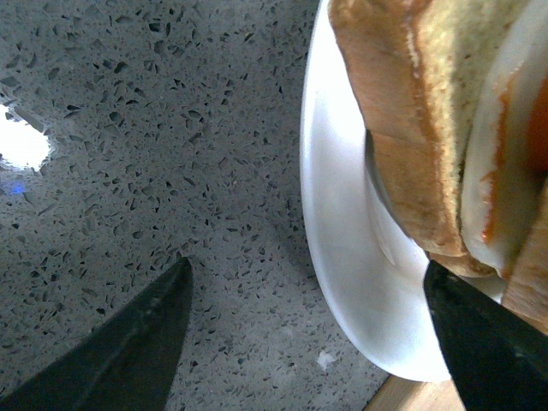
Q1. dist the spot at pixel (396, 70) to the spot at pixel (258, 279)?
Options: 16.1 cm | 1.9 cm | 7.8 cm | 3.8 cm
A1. 7.8 cm

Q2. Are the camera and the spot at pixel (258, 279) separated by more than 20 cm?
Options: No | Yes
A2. No

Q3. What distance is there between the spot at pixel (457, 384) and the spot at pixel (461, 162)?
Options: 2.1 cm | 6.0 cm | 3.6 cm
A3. 6.0 cm

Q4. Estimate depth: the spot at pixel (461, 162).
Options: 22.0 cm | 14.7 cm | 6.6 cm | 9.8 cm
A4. 9.8 cm

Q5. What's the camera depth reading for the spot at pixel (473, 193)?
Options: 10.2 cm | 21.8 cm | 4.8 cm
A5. 10.2 cm

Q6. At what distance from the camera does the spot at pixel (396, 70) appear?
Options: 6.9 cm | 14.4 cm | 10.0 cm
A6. 6.9 cm

